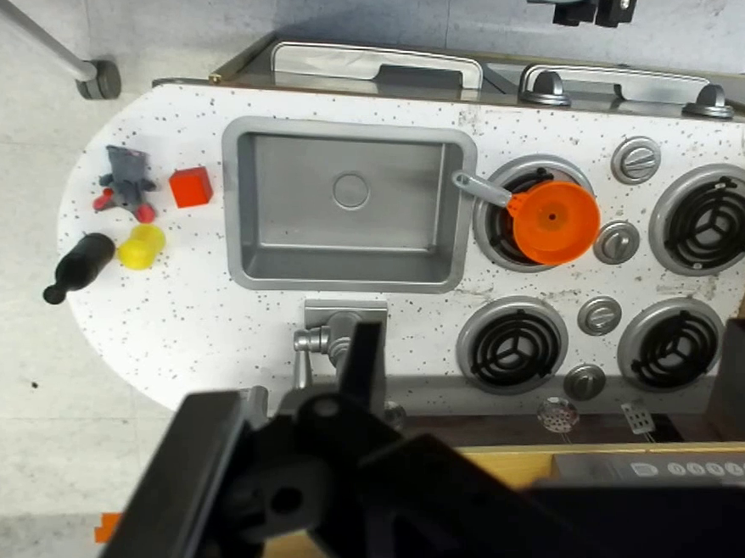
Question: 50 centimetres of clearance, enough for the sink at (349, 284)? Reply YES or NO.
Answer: YES

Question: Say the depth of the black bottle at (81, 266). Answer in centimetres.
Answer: I'd say 58.0 centimetres.

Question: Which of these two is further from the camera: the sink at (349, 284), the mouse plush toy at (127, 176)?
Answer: My answer is the sink.

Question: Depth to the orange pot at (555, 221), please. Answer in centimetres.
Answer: Looks like 64.3 centimetres.

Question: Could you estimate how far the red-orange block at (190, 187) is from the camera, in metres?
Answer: Approximately 0.581 metres.

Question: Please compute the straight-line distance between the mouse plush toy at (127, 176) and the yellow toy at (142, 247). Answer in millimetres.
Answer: About 72 millimetres, straight-line.

